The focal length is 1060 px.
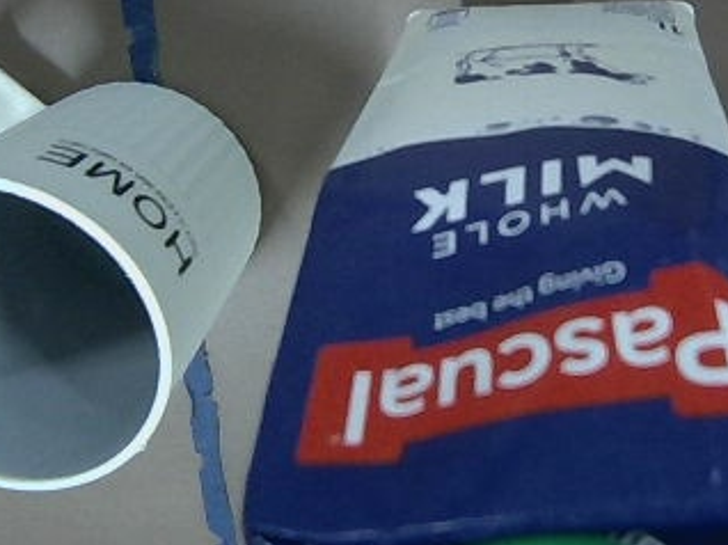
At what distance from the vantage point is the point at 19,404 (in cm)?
29.8

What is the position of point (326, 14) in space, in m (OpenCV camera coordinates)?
(-0.011, -0.076, 0.309)

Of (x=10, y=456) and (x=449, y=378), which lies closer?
(x=449, y=378)

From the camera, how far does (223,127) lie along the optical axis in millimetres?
327

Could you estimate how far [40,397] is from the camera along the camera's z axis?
0.303m

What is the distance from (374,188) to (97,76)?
180 mm

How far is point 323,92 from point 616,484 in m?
0.221

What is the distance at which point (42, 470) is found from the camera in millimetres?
278

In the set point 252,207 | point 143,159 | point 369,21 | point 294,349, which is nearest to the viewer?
point 294,349

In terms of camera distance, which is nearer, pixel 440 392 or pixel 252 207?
pixel 440 392

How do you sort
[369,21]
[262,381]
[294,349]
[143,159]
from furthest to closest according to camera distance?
[262,381], [369,21], [143,159], [294,349]

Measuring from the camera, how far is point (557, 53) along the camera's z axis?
0.204m

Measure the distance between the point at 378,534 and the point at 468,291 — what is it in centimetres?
4.0

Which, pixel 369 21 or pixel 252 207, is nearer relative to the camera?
pixel 369 21

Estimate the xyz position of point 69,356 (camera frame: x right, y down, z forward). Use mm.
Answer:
(-85, 24, 321)

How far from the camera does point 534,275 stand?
14.7cm

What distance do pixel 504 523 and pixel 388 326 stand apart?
0.037 m

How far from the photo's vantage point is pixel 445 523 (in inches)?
4.73

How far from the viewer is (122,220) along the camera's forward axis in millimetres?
255

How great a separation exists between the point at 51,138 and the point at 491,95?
0.420 ft

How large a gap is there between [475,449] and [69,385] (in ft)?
0.677

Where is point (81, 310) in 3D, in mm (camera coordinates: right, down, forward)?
(-86, 11, 336)

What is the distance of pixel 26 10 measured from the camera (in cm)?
32.3
